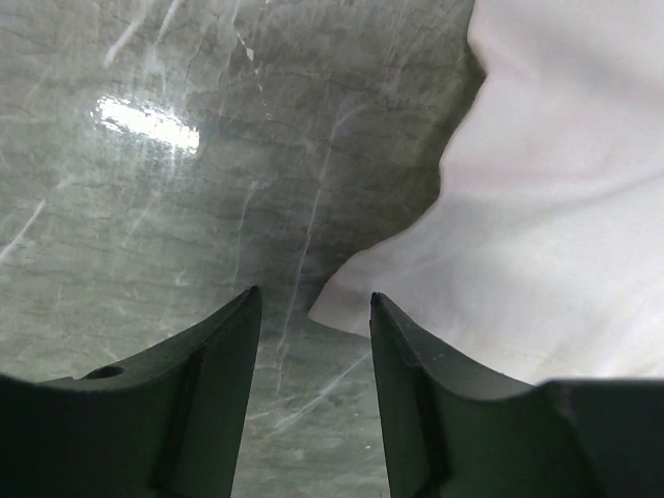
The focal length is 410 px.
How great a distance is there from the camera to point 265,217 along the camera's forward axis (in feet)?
0.449

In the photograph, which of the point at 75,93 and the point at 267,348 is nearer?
the point at 75,93

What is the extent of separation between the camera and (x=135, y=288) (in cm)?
14.6

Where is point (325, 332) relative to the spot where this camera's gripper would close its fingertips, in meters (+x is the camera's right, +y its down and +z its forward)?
(0.004, 0.015, 0.014)

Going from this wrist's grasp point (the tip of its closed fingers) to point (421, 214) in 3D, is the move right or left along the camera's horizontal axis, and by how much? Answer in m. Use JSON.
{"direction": "right", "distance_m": 0.038}

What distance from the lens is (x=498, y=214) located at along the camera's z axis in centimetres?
14.5

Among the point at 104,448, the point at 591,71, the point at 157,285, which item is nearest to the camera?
the point at 104,448

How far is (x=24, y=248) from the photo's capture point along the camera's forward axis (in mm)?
134

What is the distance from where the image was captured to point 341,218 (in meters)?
0.140

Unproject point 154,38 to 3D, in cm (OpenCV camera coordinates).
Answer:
(-4.8, -5.8, 10.9)

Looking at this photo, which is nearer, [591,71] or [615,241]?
[591,71]

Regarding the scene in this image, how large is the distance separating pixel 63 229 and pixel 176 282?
0.040 meters

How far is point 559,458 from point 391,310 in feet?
0.290

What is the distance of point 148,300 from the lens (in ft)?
0.487

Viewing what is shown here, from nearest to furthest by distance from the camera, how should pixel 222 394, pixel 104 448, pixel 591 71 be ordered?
pixel 104 448, pixel 222 394, pixel 591 71

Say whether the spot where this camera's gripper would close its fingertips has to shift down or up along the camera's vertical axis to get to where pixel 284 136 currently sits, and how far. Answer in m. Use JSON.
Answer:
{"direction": "up", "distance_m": 0.053}

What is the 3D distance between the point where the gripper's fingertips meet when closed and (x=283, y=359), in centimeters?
3.6

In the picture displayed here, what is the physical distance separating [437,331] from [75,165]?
0.144 metres

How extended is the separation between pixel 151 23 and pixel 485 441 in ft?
0.399

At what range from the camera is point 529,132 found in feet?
0.431

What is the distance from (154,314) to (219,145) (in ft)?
0.231

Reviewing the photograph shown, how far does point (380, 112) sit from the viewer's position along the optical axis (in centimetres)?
12.4

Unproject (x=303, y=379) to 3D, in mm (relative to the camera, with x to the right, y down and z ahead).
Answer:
(-12, 55, 175)

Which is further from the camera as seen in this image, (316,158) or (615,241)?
(615,241)

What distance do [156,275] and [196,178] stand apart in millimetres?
40

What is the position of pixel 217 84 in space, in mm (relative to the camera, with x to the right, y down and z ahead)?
(-32, -48, 116)

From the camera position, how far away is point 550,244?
153mm
